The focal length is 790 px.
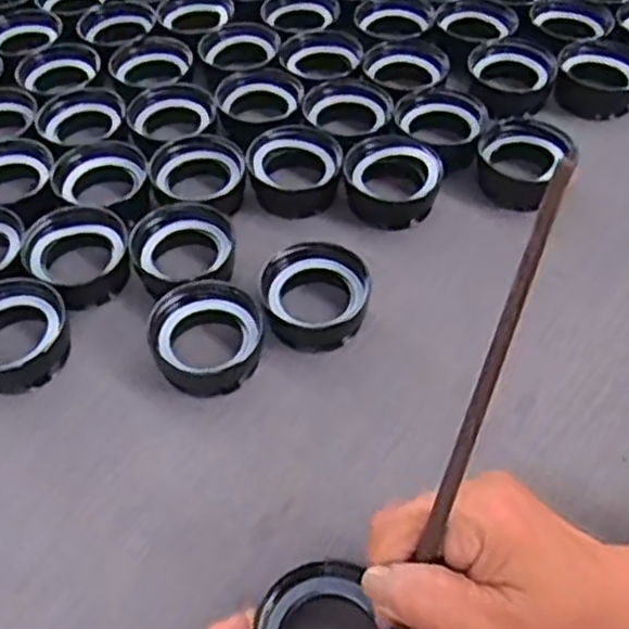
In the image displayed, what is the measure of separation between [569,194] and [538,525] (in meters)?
0.34

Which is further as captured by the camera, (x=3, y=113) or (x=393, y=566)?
(x=3, y=113)

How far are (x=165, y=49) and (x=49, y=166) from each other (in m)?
0.16

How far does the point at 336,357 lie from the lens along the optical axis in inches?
19.79

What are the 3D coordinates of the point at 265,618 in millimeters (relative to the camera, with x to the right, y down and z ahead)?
(-23, 137, 364)

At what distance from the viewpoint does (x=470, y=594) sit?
301mm

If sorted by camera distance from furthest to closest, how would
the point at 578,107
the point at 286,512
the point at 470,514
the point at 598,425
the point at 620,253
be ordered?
the point at 578,107, the point at 620,253, the point at 598,425, the point at 286,512, the point at 470,514

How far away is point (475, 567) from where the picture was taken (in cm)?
30.9

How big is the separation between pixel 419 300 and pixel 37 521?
272 mm

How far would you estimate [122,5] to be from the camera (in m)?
0.70

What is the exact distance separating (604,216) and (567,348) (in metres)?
0.12

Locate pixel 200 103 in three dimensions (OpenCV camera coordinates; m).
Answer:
(-0.092, -0.170, 0.622)

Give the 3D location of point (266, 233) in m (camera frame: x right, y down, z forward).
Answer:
(-0.035, -0.059, 0.567)

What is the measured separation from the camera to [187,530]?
1.359 feet

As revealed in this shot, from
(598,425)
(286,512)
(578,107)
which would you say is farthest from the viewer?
(578,107)

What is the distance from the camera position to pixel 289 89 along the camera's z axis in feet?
2.08

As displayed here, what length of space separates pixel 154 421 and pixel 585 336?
287mm

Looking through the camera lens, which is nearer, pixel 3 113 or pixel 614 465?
pixel 614 465

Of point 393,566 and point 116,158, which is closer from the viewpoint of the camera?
point 393,566

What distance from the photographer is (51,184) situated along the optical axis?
55.0cm

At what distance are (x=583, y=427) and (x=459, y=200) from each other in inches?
7.78

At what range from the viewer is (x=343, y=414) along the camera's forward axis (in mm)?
473

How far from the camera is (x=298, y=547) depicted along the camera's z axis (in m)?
0.41
